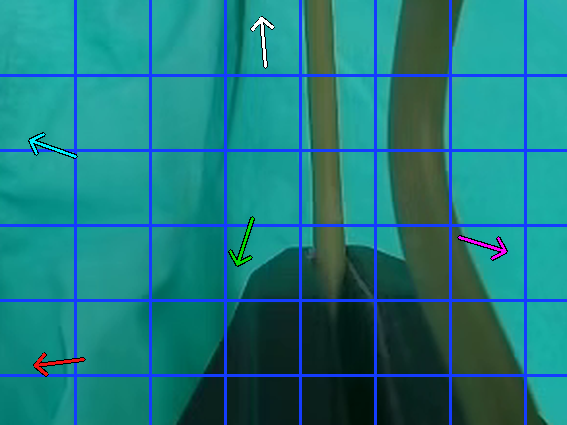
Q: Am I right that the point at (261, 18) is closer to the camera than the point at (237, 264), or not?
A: no
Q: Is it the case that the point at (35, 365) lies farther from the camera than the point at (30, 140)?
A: no
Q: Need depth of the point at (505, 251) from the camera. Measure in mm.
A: 161
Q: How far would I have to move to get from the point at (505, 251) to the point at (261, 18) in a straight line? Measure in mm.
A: 79
